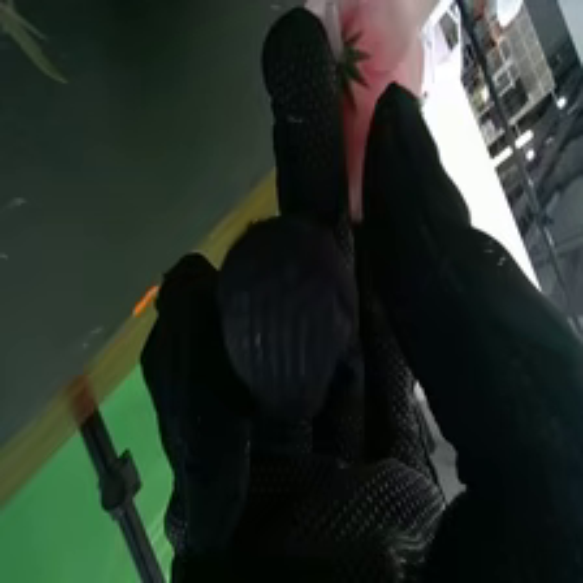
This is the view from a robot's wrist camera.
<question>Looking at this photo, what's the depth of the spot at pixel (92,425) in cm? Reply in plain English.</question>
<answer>I'd estimate 33.1cm.</answer>
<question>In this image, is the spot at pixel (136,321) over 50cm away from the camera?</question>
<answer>Nope</answer>
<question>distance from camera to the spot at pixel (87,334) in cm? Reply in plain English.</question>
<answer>It's roughly 19.3cm from the lens.</answer>
